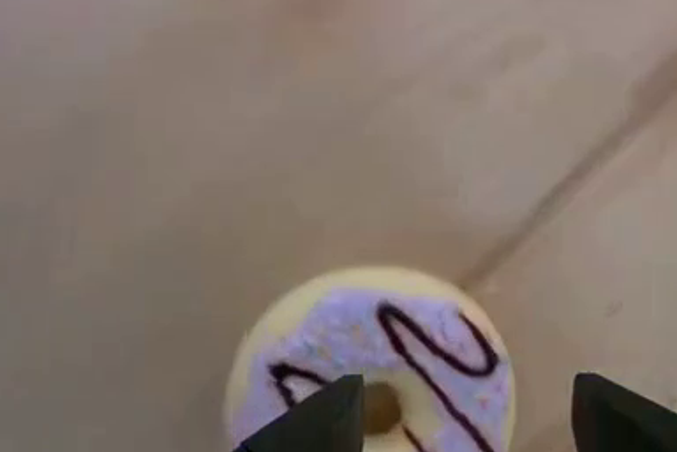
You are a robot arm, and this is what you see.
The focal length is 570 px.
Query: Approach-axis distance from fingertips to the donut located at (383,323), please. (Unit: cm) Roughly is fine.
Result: Around 4 centimeters forward.
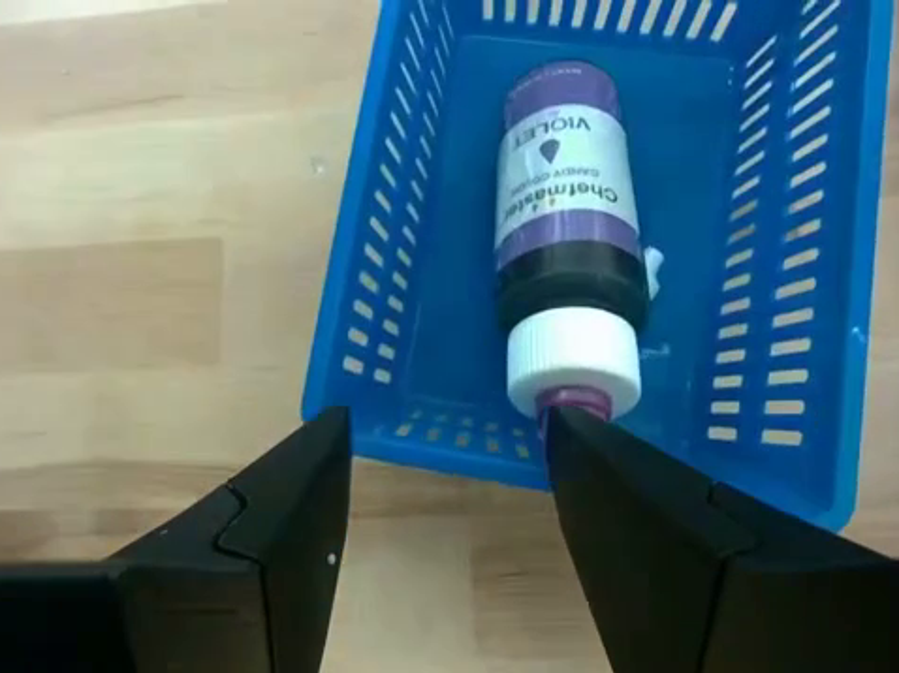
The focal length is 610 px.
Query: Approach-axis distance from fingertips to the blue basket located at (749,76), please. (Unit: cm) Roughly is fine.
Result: Around 11 centimeters forward.
